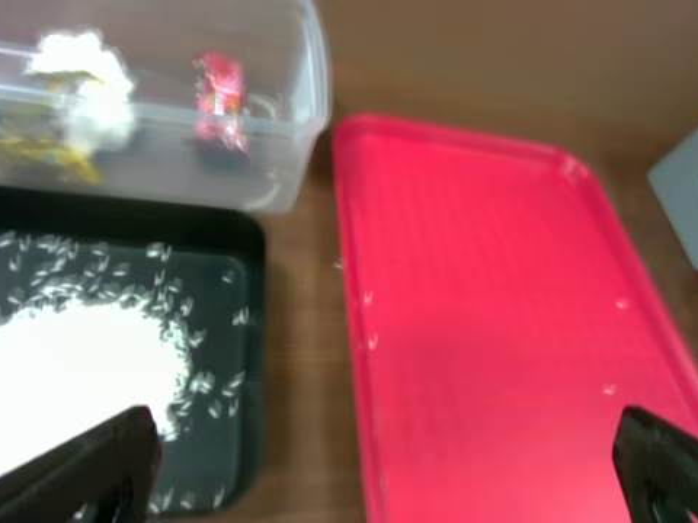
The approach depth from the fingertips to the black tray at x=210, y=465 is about 11.3 cm.
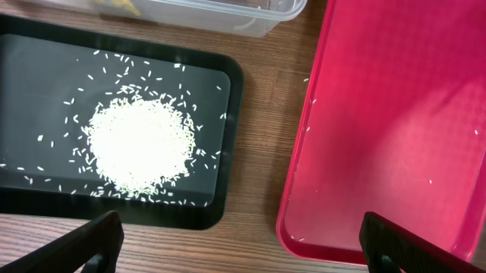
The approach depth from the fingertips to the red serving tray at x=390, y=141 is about 22.0 cm.
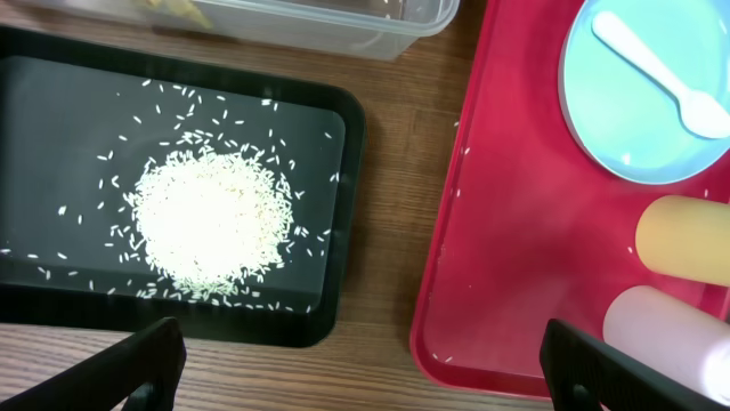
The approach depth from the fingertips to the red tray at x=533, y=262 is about 20.2 cm.
